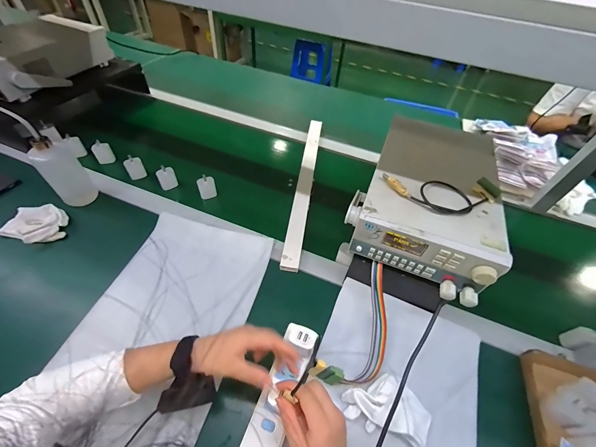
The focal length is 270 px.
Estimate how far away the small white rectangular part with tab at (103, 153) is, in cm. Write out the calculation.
Endpoints: (96, 139), (110, 163)
Actual span ≈ 7.8 cm
Span in pixels = √((110 - 96)² + (163 - 139)²) = 28 px
Depth = focal length × actual span / span in pixels = 270 × 7.8 / 28 = 75.2 cm
